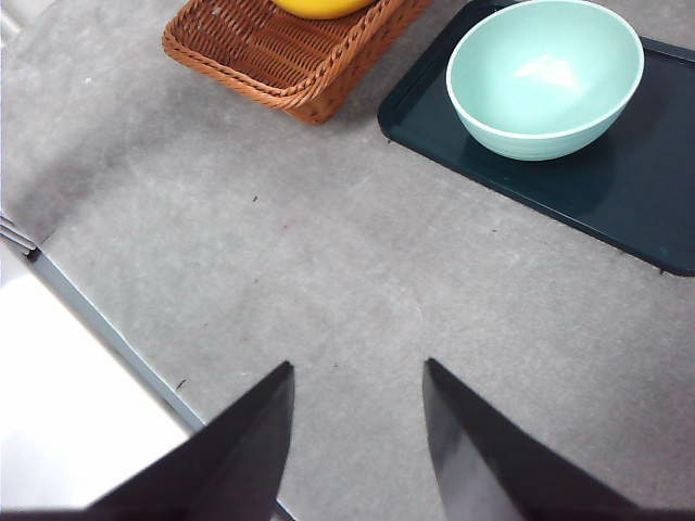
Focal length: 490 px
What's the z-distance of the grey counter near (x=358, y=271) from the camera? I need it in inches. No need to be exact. 14
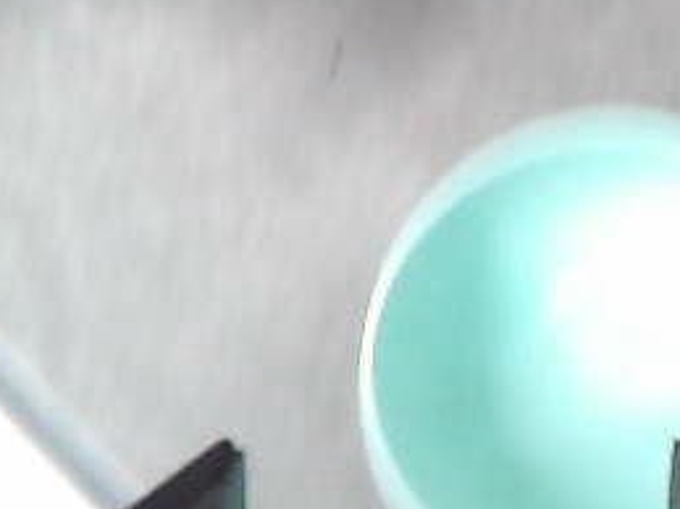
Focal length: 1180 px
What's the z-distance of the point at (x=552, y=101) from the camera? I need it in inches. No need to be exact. 14
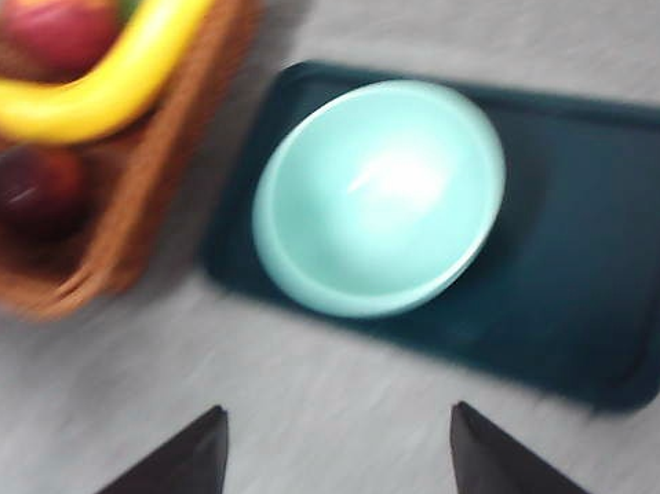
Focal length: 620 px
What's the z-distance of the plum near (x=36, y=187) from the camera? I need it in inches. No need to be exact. 15
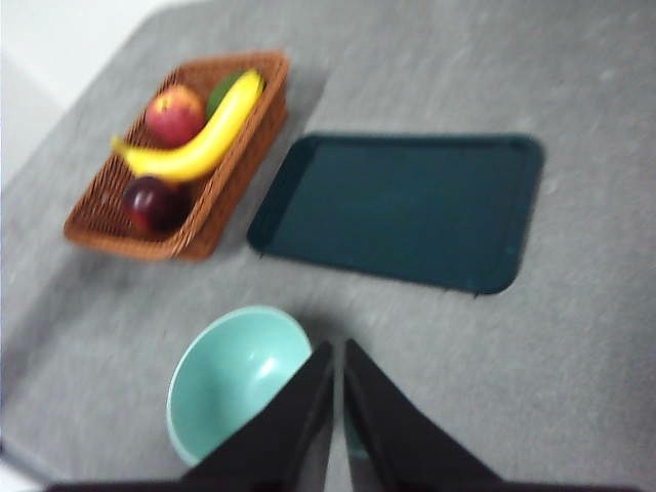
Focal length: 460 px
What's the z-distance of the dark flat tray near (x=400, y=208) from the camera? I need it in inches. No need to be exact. 17
